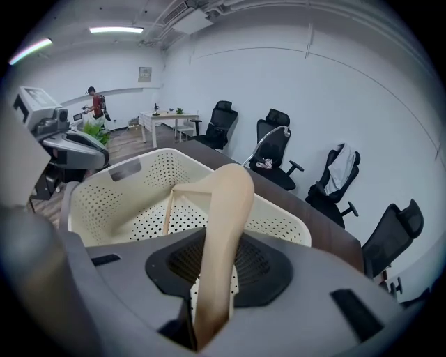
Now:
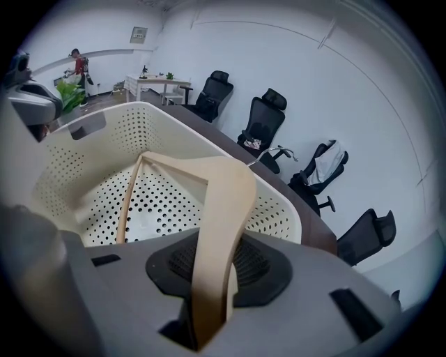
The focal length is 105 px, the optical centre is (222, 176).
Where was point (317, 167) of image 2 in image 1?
[332, 175]
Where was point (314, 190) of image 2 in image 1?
[333, 198]
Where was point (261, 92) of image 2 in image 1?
[264, 114]
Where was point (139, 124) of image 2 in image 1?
[168, 166]
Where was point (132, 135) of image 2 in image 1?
[163, 175]
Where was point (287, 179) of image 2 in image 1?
[305, 193]
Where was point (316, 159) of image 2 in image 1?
[329, 167]
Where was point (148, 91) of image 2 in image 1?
[161, 125]
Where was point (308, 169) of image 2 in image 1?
[323, 178]
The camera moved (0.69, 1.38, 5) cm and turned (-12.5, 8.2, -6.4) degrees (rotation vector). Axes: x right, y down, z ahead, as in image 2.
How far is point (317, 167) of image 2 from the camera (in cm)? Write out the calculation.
Match in image 1: (332, 175)
Lens distortion: too large to triangulate
Depth ≈ 101.2 cm
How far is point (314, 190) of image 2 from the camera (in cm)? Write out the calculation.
Match in image 1: (333, 198)
Lens distortion: too large to triangulate
Depth ≈ 114.5 cm
